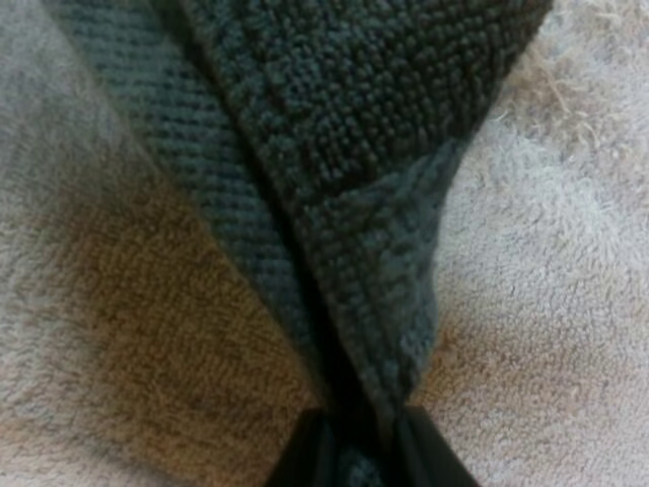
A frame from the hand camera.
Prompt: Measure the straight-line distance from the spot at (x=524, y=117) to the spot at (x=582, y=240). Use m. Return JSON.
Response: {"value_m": 0.043}

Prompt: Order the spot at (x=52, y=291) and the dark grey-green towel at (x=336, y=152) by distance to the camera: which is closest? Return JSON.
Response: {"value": "dark grey-green towel at (x=336, y=152)"}

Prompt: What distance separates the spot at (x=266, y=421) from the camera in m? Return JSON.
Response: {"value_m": 0.176}

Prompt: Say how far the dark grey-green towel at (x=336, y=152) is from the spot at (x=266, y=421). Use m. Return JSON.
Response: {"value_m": 0.086}

